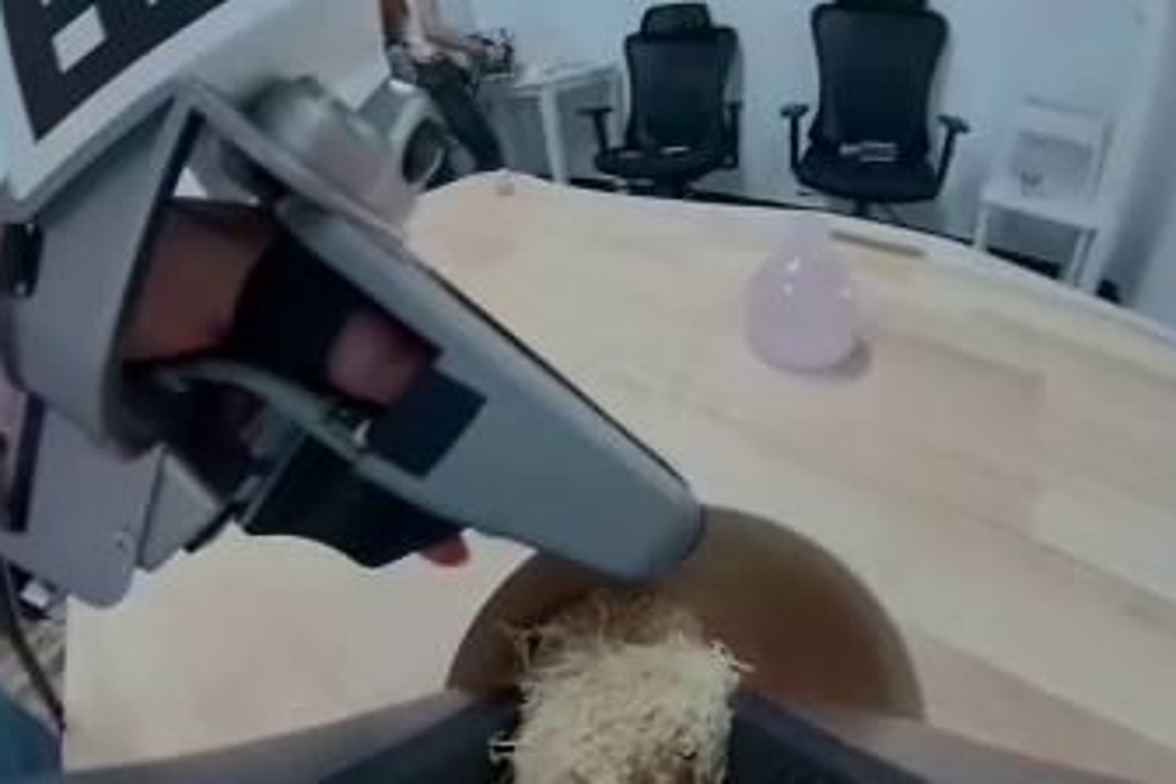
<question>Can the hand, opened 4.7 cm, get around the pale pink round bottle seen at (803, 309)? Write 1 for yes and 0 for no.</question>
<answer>0</answer>
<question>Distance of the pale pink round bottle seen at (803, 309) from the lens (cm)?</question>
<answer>32.4 cm.</answer>
